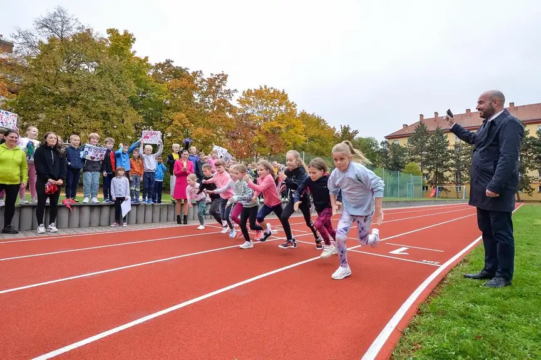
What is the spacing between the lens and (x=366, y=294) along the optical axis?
4496 millimetres

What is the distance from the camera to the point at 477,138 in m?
4.92

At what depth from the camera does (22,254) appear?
248 inches

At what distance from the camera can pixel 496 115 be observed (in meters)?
4.65

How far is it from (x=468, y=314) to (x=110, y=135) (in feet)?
76.2

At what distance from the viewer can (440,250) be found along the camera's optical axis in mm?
7930

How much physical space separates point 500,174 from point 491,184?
16cm

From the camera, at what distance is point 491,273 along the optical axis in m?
4.96

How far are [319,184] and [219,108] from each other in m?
24.2

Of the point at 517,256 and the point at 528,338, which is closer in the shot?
the point at 528,338

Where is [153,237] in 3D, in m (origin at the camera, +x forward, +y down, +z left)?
(8.72, 1.39, 2.85)

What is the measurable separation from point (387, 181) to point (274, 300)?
1195 inches

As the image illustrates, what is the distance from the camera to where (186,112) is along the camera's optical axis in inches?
1105

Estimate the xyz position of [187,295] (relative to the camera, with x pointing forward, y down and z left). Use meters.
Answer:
(4.29, 1.38, 0.99)

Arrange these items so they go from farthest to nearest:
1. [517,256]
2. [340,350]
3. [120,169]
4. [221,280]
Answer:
[120,169] → [517,256] → [221,280] → [340,350]

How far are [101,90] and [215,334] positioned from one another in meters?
22.2

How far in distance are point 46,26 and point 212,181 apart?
22812mm

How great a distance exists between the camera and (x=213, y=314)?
369 cm

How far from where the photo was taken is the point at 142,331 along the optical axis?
3254 mm

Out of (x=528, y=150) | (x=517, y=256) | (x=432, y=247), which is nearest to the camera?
(x=517, y=256)

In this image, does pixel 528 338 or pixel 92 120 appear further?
pixel 92 120

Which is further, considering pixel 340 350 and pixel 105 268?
pixel 105 268

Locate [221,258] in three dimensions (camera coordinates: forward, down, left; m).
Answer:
(6.42, 1.41, 0.87)
